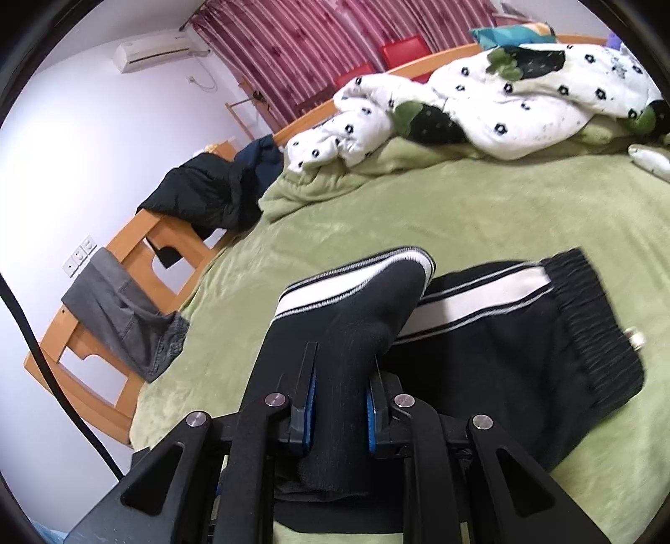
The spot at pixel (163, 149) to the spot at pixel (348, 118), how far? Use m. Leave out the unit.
1.632

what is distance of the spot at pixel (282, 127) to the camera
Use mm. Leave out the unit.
2174

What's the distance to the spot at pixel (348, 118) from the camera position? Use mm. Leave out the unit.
570

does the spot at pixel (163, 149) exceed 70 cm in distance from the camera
yes

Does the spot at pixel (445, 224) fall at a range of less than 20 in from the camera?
yes

